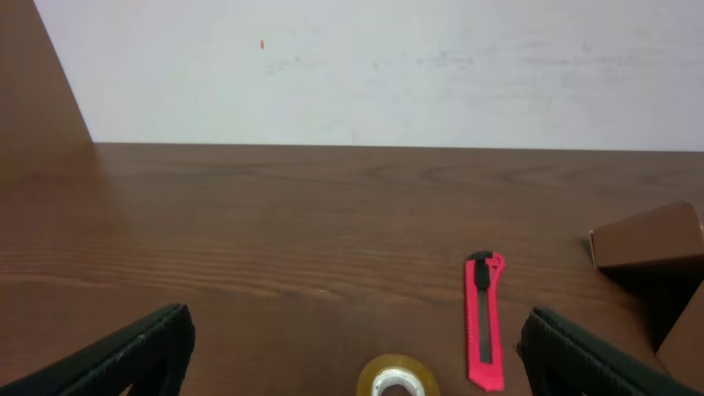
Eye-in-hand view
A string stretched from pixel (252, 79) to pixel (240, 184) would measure 17cm.
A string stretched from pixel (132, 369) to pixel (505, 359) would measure 27cm.
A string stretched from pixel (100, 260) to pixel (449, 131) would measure 50cm.
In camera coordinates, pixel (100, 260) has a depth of 38cm.
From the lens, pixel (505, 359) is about 27cm away.
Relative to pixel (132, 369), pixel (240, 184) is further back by 44cm.
